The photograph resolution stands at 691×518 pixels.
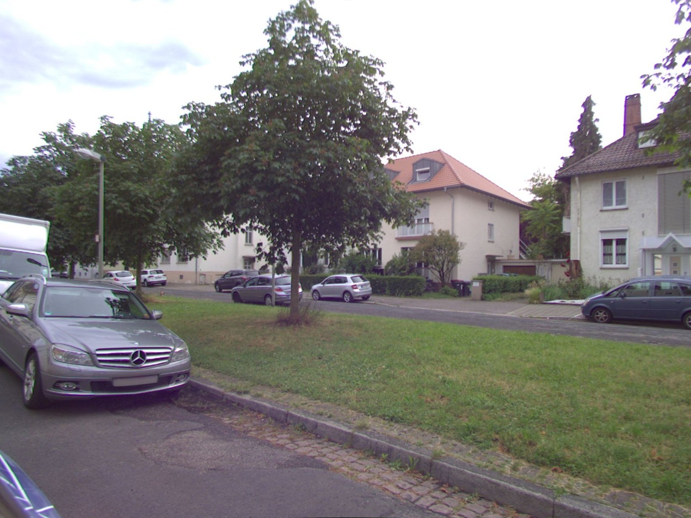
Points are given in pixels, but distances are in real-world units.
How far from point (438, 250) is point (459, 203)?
3.98 meters

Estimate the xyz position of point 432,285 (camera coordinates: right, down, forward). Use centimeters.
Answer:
(580, 173, 2868)

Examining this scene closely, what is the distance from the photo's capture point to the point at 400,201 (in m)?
11.9

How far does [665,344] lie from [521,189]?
3474 centimetres

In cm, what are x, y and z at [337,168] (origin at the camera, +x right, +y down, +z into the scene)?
(-16, -177, 868)

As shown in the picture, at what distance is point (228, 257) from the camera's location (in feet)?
148

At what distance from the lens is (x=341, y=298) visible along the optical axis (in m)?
23.6

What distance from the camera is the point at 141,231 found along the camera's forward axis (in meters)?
18.2

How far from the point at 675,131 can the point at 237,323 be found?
1011 cm

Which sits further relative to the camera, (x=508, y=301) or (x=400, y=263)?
(x=400, y=263)

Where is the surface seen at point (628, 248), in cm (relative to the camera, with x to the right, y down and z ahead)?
(1435, -52, 2167)

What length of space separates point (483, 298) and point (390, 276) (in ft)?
27.7

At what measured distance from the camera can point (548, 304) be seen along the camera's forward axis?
2057cm

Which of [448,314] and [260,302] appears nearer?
[448,314]

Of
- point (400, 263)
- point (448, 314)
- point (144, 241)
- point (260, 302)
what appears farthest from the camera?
point (400, 263)

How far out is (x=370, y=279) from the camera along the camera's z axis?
1076 inches

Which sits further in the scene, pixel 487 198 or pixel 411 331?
pixel 487 198

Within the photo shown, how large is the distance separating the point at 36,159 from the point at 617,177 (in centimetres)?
3079

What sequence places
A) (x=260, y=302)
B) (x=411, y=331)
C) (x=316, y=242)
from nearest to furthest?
1. (x=411, y=331)
2. (x=316, y=242)
3. (x=260, y=302)

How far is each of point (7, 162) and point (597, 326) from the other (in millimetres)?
27547

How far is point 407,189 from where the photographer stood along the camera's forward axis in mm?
11662

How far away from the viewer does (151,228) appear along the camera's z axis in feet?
62.6

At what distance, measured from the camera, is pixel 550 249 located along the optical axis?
41576 mm
